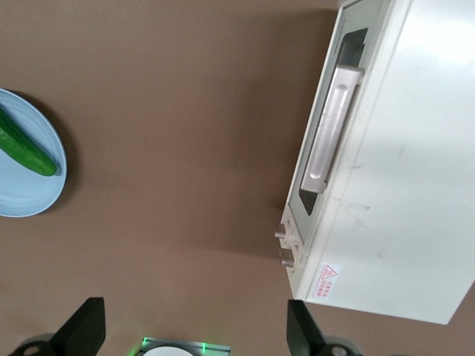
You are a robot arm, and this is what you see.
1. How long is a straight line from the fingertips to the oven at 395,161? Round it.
26cm.
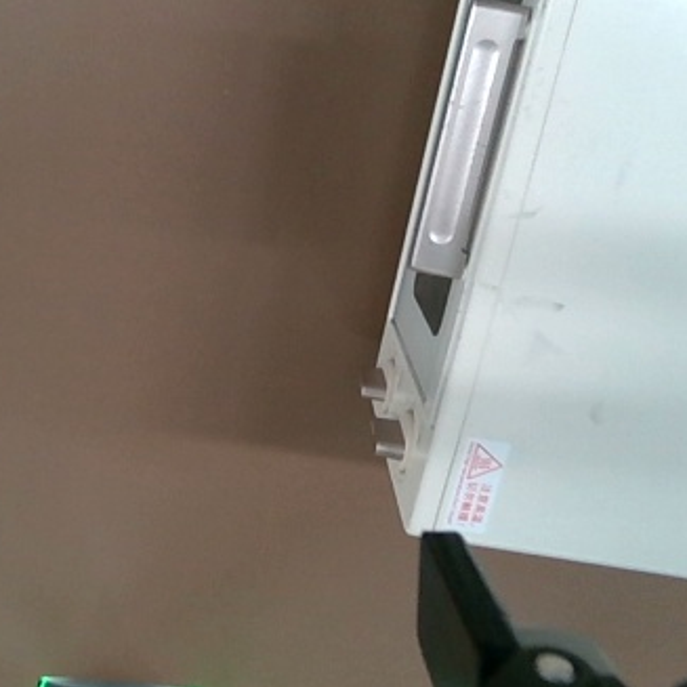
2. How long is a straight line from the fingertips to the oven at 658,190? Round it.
31cm.
